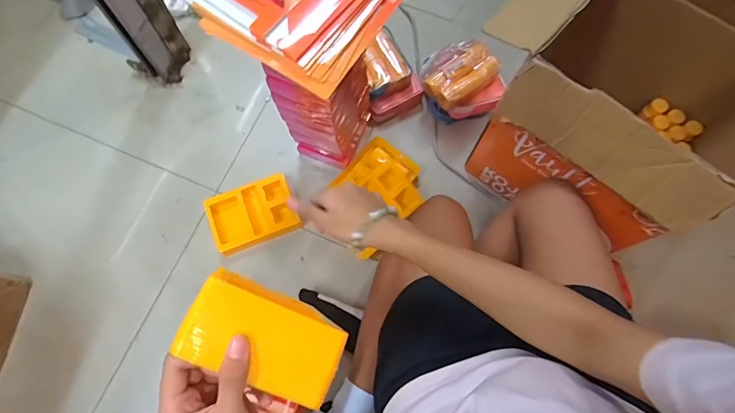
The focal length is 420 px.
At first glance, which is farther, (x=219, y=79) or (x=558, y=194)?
(x=219, y=79)

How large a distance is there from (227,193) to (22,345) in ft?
1.559

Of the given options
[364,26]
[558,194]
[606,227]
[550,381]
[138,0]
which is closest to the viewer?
[550,381]

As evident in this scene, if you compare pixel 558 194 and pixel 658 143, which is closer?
pixel 658 143

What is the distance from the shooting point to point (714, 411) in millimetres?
244

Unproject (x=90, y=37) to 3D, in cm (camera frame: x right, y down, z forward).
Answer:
(-67.2, -40.9, 101.4)

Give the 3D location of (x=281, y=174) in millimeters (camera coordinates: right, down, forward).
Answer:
(-179, -64, 864)

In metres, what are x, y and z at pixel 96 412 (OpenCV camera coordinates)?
(-0.497, 0.378, 0.725)

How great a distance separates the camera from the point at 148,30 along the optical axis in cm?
85.2

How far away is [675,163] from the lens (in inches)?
21.22

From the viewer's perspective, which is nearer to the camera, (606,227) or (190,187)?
(606,227)

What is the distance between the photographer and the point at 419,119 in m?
0.948

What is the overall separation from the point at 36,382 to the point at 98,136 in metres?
0.515

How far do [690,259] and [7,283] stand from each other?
52.06 inches

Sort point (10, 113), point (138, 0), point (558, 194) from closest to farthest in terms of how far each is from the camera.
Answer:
point (558, 194)
point (138, 0)
point (10, 113)

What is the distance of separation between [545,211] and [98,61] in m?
1.037

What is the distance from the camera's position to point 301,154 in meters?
0.891

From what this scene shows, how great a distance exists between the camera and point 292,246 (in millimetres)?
833

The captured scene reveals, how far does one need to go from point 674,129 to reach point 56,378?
1248 mm

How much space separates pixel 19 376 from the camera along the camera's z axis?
0.736m

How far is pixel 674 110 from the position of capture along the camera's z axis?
0.826 metres

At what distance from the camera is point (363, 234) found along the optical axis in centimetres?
43.2

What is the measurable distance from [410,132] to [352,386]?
0.559m
